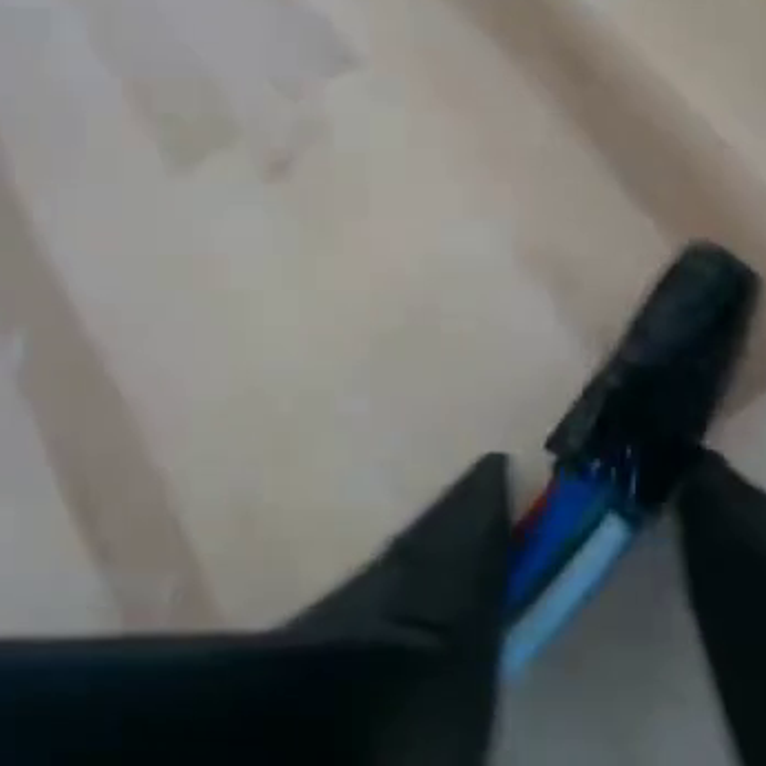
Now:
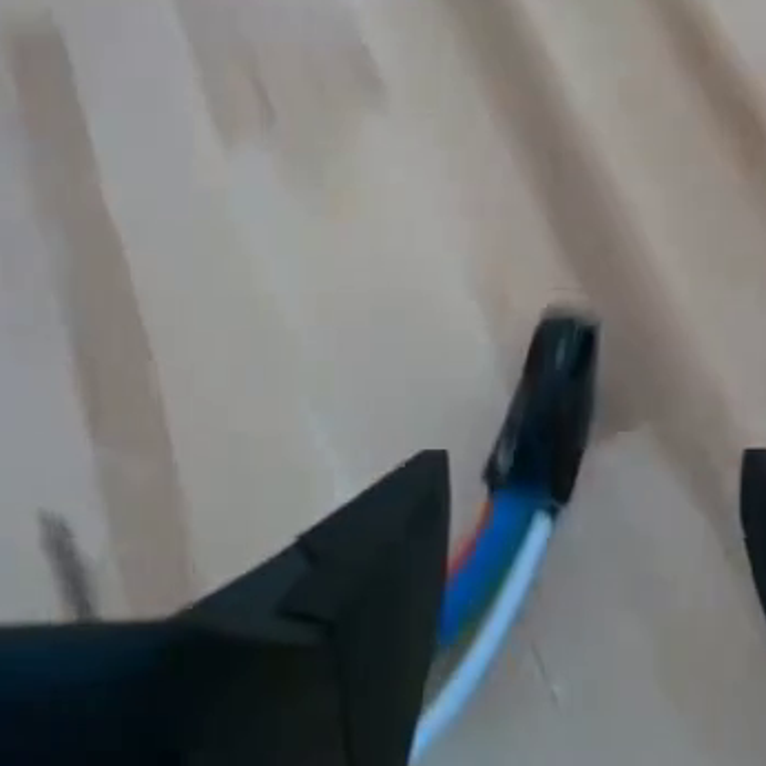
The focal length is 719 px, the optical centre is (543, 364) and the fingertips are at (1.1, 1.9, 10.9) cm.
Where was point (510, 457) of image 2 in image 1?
[590, 420]
